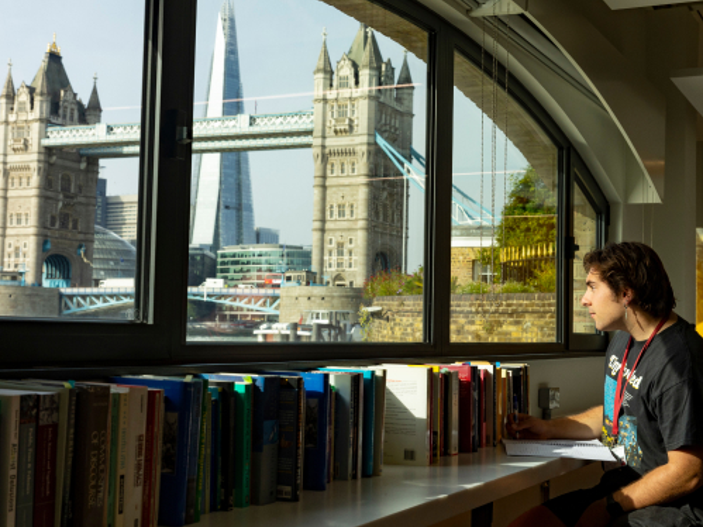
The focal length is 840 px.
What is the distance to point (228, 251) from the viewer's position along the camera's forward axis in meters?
2.76

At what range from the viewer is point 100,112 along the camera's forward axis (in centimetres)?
238

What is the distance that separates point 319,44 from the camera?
321 centimetres

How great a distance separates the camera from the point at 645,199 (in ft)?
17.9

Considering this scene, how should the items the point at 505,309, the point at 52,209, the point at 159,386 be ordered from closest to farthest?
the point at 159,386 → the point at 52,209 → the point at 505,309

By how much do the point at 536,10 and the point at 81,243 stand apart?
2448 millimetres

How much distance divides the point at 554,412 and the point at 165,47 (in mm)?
2726

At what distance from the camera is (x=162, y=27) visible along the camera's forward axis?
2.45 m

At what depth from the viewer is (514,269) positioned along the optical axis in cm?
472

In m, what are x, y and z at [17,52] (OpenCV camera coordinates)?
(-0.86, -0.54, 2.17)

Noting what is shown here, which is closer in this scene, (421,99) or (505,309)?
(421,99)

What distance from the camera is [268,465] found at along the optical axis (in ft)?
6.86

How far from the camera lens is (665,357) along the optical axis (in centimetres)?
248

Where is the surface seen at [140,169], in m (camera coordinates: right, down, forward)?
(-0.61, -0.27, 2.45)

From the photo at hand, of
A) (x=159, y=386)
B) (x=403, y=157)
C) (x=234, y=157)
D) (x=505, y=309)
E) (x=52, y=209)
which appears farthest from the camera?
(x=505, y=309)

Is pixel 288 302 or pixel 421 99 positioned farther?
pixel 421 99

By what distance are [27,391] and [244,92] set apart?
1472mm

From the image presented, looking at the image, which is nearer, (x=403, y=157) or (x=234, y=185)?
(x=234, y=185)

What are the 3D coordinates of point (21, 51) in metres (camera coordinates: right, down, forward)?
(-0.85, -0.55, 2.18)

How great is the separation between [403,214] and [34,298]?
1.83m

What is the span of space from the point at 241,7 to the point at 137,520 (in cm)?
175

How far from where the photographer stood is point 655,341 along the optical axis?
258 cm

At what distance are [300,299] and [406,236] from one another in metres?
0.77
